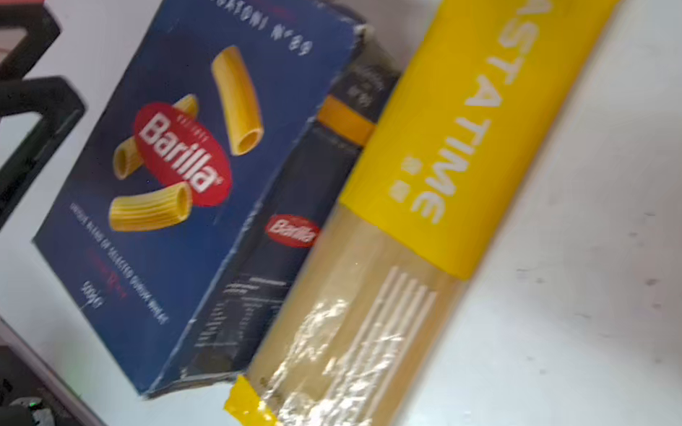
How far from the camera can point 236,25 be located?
267 millimetres

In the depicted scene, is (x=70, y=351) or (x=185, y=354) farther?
(x=70, y=351)

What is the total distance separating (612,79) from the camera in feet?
0.72

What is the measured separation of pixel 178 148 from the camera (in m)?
0.27

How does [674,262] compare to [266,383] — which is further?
[266,383]

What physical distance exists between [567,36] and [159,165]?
8.45 inches

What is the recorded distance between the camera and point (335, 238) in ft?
0.83

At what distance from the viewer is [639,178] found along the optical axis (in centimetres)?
20.4

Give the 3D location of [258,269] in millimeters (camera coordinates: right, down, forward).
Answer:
(-40, 27, 253)

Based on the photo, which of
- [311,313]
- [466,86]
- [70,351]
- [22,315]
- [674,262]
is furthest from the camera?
[22,315]

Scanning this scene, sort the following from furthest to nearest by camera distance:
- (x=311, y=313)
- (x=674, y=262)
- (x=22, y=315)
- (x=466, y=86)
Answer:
(x=22, y=315)
(x=311, y=313)
(x=466, y=86)
(x=674, y=262)

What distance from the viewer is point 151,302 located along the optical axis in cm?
25.6

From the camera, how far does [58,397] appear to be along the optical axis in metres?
0.40

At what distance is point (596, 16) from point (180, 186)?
21.7cm

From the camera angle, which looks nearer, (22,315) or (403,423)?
(403,423)

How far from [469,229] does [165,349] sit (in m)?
0.15

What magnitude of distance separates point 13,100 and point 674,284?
10.46 inches

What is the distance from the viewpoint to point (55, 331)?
42.3 centimetres

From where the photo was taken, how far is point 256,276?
254mm

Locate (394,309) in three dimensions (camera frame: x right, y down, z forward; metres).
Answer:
(0.027, 0.044, 0.234)

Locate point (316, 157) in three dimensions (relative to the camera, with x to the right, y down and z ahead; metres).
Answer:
(-0.011, -0.026, 0.246)

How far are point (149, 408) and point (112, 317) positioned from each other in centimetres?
10.9
